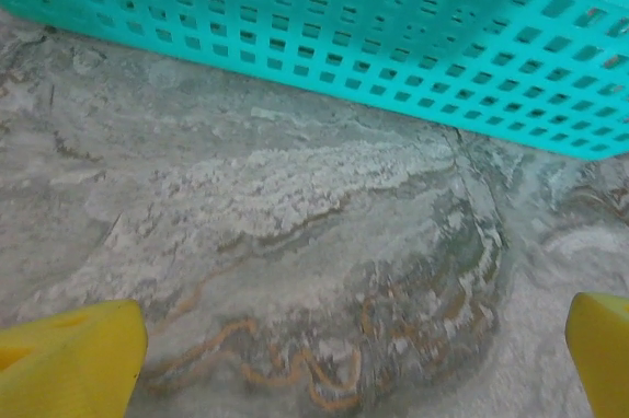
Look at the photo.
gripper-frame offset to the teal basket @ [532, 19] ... Right by 5 cm, up by 6 cm, forward by 6 cm.
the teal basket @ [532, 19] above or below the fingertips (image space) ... Above.
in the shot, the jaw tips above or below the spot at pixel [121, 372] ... Above.
